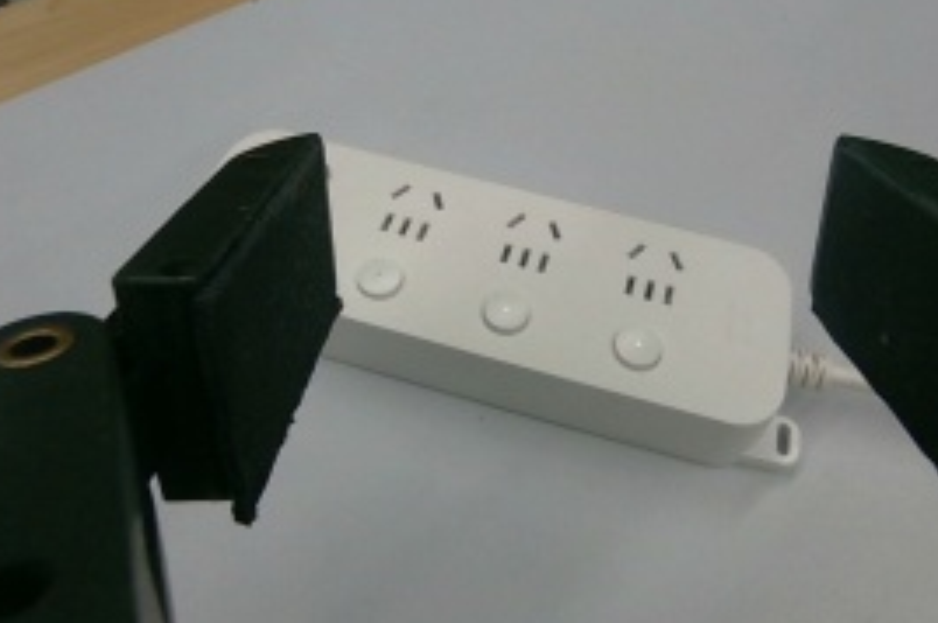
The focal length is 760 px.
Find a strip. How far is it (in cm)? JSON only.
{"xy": [551, 302], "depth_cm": 24.1}
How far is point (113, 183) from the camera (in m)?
0.303
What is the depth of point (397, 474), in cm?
23.6
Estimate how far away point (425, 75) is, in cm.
35.1
